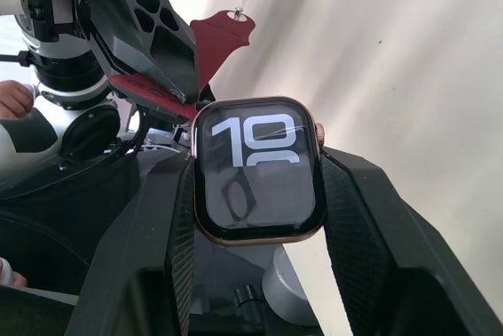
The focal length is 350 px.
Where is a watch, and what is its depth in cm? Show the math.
Location: (258, 170)
Opposite edges: (254, 98), (262, 243)
Span in pixels = sqrt((262 - 254)^2 + (243 - 98)^2) = 145 px
Actual span ≈ 4.1 cm
Depth = focal length * actual span / span in pixels = 350 * 4.1 / 145 = 9.9 cm
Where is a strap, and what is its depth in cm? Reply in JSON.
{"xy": [200, 59], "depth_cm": 11.3}
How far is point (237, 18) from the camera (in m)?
0.168
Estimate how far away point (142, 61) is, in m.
0.107
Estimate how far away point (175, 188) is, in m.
0.078
